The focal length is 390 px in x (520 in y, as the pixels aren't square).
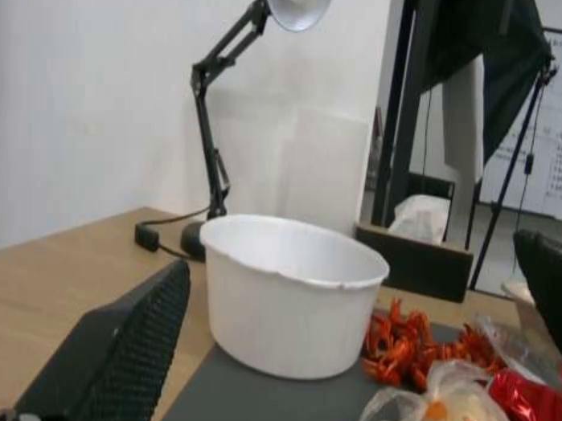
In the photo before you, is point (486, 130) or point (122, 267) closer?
point (122, 267)

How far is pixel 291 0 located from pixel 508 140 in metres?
2.31

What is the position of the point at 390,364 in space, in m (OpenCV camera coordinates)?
(0.120, 0.127, 0.415)

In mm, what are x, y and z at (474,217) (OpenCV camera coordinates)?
(1371, 38, 2650)

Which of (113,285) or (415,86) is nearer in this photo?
(113,285)

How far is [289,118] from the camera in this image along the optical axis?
2.787ft

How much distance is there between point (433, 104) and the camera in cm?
257.9

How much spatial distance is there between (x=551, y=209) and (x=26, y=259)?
9.097 ft

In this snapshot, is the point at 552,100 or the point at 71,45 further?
the point at 552,100

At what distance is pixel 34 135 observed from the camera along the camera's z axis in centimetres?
96.1

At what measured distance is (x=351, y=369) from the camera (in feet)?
1.41

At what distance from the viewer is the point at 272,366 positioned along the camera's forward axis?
390mm

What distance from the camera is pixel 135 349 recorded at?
86mm

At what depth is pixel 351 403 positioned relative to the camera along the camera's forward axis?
374 mm

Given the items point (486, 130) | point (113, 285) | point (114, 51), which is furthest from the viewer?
point (486, 130)

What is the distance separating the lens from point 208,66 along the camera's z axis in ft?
2.49

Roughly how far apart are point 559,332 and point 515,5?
145.9 cm

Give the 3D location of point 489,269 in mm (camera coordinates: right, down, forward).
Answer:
(1528, 327, 2730)

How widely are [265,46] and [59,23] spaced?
0.47 meters

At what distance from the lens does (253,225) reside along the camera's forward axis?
55.4 cm

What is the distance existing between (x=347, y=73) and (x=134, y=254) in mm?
490

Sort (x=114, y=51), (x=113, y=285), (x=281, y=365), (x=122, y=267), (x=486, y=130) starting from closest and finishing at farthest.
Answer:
(x=281, y=365) < (x=113, y=285) < (x=122, y=267) < (x=114, y=51) < (x=486, y=130)

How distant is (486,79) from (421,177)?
148.5 centimetres
